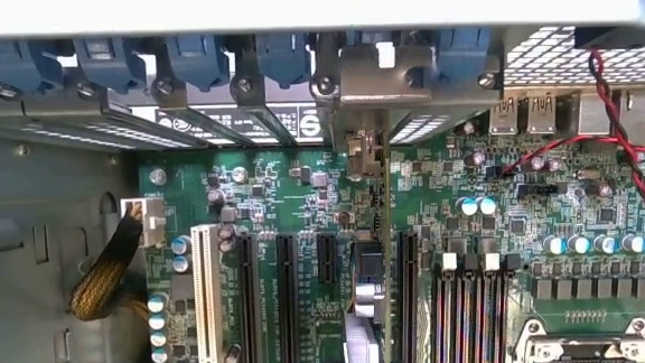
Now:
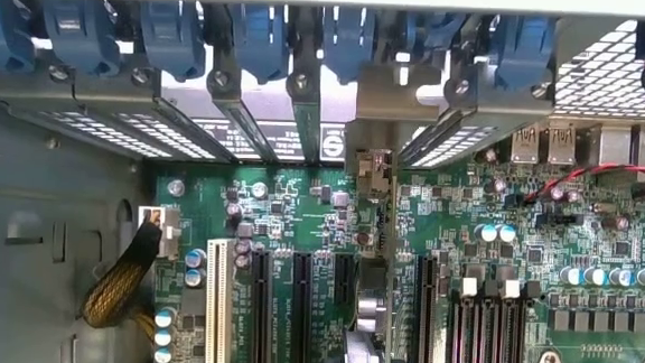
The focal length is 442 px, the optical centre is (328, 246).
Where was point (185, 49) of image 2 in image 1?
[120, 65]
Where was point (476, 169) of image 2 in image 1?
[456, 142]
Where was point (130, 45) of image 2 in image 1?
[72, 59]
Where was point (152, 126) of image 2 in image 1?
[114, 129]
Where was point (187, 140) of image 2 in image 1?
[156, 136]
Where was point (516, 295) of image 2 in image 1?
[497, 267]
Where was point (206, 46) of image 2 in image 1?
[145, 56]
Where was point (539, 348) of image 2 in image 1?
[523, 317]
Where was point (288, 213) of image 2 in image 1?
[269, 196]
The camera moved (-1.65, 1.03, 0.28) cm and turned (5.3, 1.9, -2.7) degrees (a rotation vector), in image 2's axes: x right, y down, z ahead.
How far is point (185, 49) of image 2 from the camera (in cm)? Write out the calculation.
Match in image 1: (120, 65)
Lens distortion: small
Without the rotation = (120, 65) rotated by (-5.3, -1.9, 2.7) degrees = (117, 99)
Disparity in x = 117 - 185 = -68 px
Pixels from centre = 117 - 328 = -211 px
Depth = (focal length · move right - pixels from centre · move ahead) / disparity = (442 · (-1.65) - (-211) · 0.28) / (-68) = (-729.3 - (-59.08)) / (-68) = -670.22 / (-68) = 9.9 cm
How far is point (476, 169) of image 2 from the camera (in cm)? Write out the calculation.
Match in image 1: (456, 142)
Lens distortion: small
Without the rotation = (456, 142) rotated by (-5.3, -1.9, 2.7) degrees = (442, 191)
Disparity in x = 442 - 476 = -34 px
Pixels from centre = 442 - 328 = 114 px
Depth = (focal length · move right - pixels from centre · move ahead) / disparity = (442 · (-1.65) - 114 · 0.28) / (-34) = (-729.3 - 31.92) / (-34) = -761.22 / (-34) = 22.4 cm
